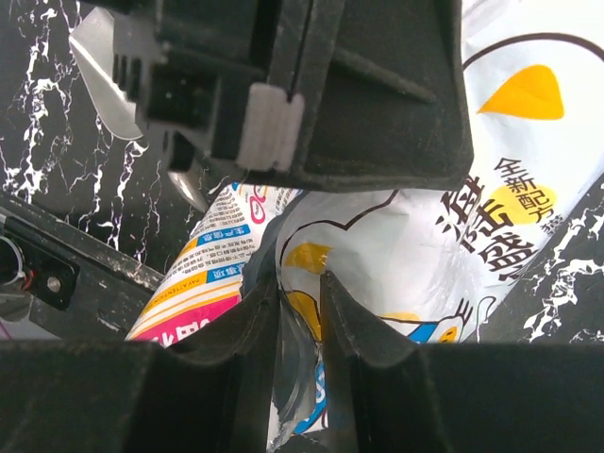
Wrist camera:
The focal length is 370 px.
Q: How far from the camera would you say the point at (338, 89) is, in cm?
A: approx. 7.9 cm
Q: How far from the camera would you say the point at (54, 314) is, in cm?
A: approx. 49.6 cm
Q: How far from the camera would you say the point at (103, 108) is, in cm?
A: approx. 38.6 cm
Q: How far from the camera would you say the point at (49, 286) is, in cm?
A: approx. 48.0 cm
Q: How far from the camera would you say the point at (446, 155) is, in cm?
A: approx. 10.7 cm
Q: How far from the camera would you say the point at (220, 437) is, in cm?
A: approx. 6.2 cm
